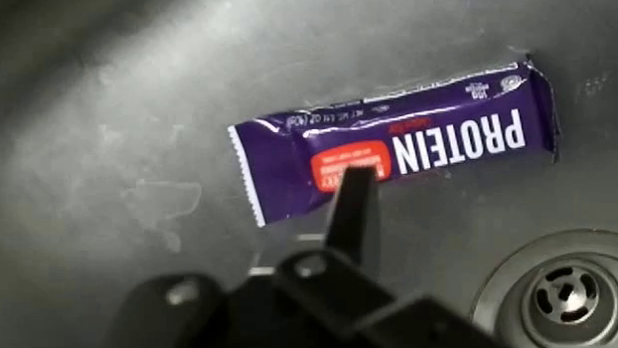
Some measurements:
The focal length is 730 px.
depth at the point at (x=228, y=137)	34.5 cm
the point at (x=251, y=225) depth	35.6 cm
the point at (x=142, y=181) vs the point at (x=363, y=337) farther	the point at (x=142, y=181)
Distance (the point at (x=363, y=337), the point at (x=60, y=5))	27.2 cm
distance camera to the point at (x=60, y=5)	32.5 cm
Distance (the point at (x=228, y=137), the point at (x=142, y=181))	4.5 cm
